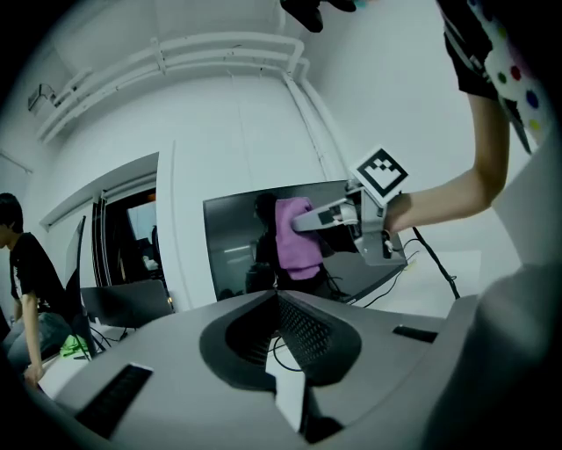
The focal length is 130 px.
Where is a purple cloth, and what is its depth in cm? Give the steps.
Position in the image: (299, 253)
Opposite edges: (292, 199), (303, 279)
Size in the image = √((303 - 292)² + (279 - 199)²) = 81 px
Physical size ≈ 15.1 cm
Depth = focal length × physical size / size in the image = 130 × 15.1 / 81 = 24.2 cm
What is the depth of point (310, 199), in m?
0.380
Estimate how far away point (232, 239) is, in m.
0.307
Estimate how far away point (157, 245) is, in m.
0.623
